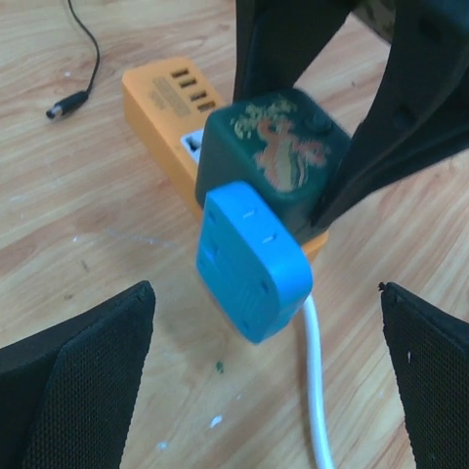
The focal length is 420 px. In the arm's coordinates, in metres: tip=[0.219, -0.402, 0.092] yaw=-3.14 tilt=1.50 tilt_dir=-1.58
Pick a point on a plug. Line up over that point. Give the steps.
Plug: at (253, 263)
Where the gripper would land: (262, 298)
Gap right in the image ≈ -0.006 m
Gap up in the image ≈ 0.010 m
Image right, in the arm's axes = (cos(yaw), sin(yaw)) = (cos(-3.14), sin(-3.14)) = (-1.000, -0.002)
Image up, in the arm's axes = (-sin(yaw), cos(yaw)) = (0.002, -1.000)
Move = gap right · image right + gap up · image up = -0.006 · (-1.000, -0.002) + 0.010 · (0.002, -1.000) = (0.006, -0.010) m
New position = tip + move = (0.219, -0.402) + (0.006, -0.010) = (0.225, -0.412) m
Length of the move = √(0.006² + (-0.010)²) = 0.012 m
Lined up before the move (within 0.02 m)? 0.012 < 0.02, so yes
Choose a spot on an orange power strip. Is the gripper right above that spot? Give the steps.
Orange power strip: at (170, 95)
Where the gripper would land: (262, 298)
Gap right in the image ≈ -0.054 m
Gap up in the image ≈ 0.148 m
Image right, in the arm's axes = (cos(yaw), sin(yaw)) = (cos(-3.14), sin(-3.14)) = (-1.000, -0.002)
Image up, in the arm's axes = (-sin(yaw), cos(yaw)) = (0.002, -1.000)
Move = gap right · image right + gap up · image up = -0.054 · (-1.000, -0.002) + 0.148 · (0.002, -1.000) = (0.054, -0.148) m
New position = tip + move = (0.219, -0.402) + (0.054, -0.148) = (0.273, -0.550) m
Length of the move = √(0.054² + (-0.148)²) = 0.158 m
Lined up (within 0.02 m)? 0.158 ≥ 0.02, so no
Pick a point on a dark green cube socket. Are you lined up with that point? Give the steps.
Dark green cube socket: at (274, 146)
Where the gripper would land: (262, 298)
Gap right in the image ≈ -0.003 m
Gap up in the image ≈ 0.059 m
Image right, in the arm's axes = (cos(yaw), sin(yaw)) = (cos(-3.14), sin(-3.14)) = (-1.000, -0.002)
Image up, in the arm's axes = (-sin(yaw), cos(yaw)) = (0.002, -1.000)
Move = gap right · image right + gap up · image up = -0.003 · (-1.000, -0.002) + 0.059 · (0.002, -1.000) = (0.003, -0.059) m
New position = tip + move = (0.219, -0.402) + (0.003, -0.059) = (0.222, -0.461) m
Length of the move = √(0.003² + (-0.059)²) = 0.059 m
Lined up (within 0.02 m)? 0.059 ≥ 0.02, so no
